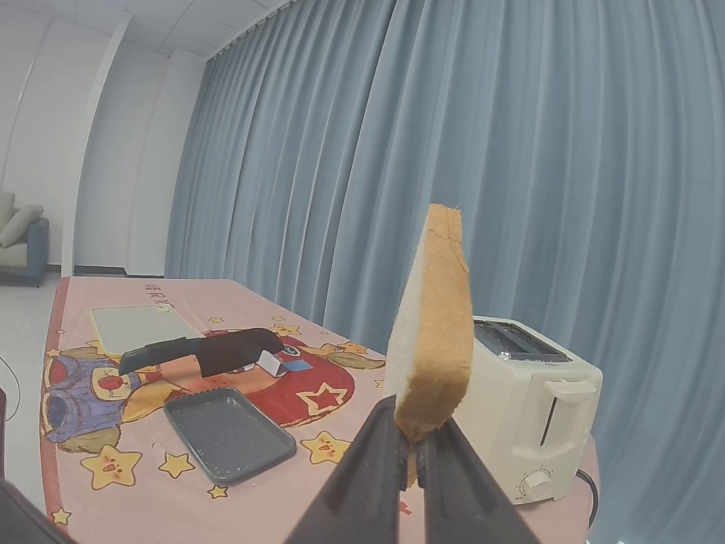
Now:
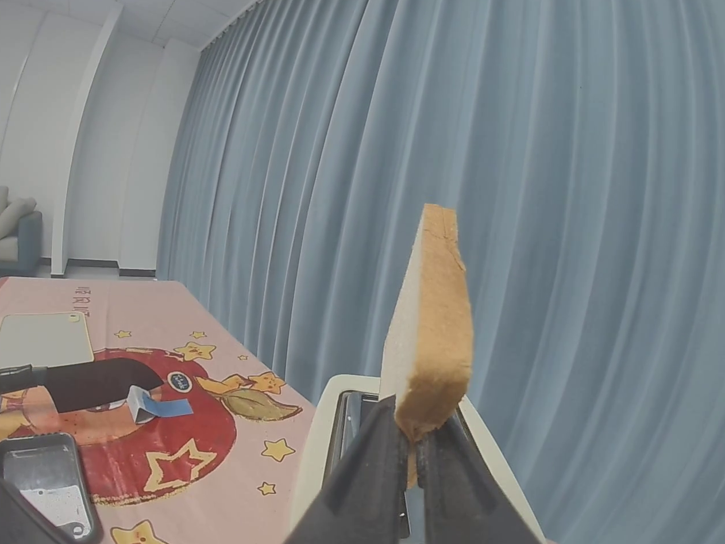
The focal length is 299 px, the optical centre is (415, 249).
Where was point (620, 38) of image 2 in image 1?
[607, 74]
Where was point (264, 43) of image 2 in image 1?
[280, 57]
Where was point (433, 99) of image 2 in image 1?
[453, 121]
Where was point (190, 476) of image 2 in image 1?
[337, 403]
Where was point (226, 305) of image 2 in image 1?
hidden
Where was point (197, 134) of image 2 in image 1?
[210, 142]
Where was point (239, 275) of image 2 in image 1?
[264, 275]
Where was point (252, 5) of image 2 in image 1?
[262, 18]
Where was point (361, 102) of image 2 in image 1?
[386, 120]
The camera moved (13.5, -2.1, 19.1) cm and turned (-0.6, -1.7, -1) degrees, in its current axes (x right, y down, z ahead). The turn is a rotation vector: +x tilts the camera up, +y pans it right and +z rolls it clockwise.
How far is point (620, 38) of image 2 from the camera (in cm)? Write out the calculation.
Same point in image 1: (607, 74)
Lens distortion: too large to triangulate
Estimated depth ≈ 60.5 cm
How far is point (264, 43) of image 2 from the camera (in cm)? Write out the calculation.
Same point in image 1: (280, 57)
Lens distortion: too large to triangulate
Estimated depth ≈ 170.2 cm
